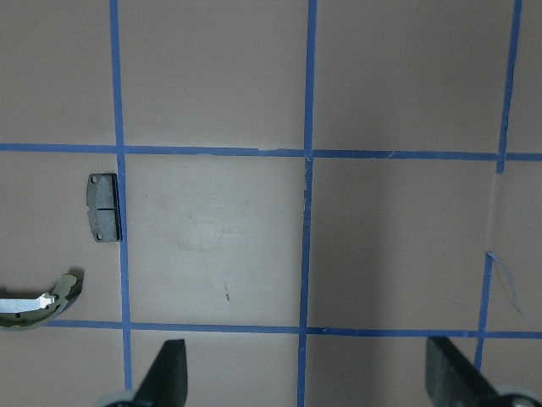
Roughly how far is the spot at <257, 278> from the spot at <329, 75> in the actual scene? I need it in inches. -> I get 10.8 inches.
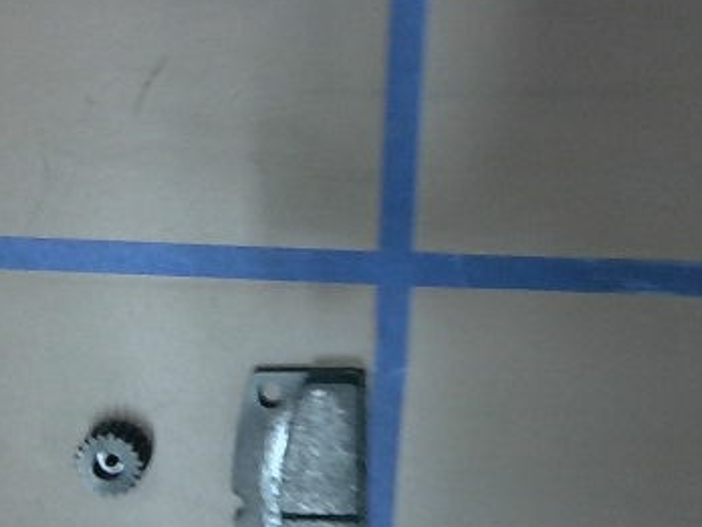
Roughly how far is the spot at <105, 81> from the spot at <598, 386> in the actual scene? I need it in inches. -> I get 6.5 inches.
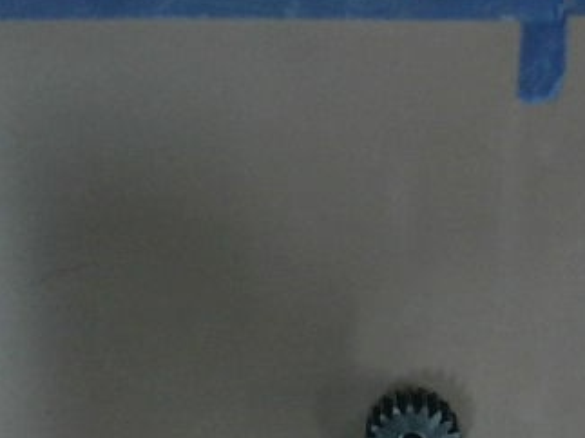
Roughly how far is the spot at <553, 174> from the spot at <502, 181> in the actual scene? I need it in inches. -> I get 0.4 inches.
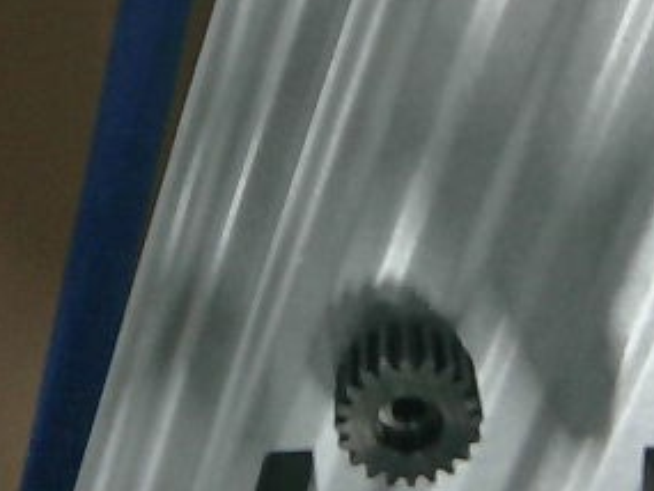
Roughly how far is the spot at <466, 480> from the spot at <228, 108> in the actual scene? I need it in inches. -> I get 2.8 inches.
